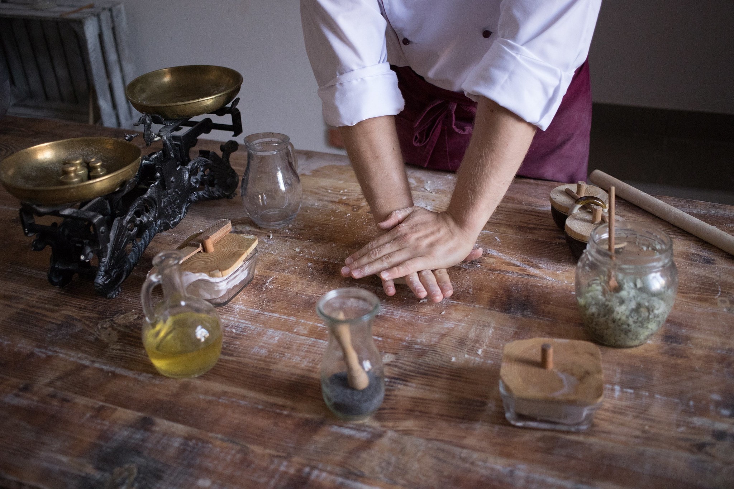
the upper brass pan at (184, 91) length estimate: 17.3cm
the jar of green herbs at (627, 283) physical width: 10.7cm
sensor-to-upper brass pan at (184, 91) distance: 127.8cm
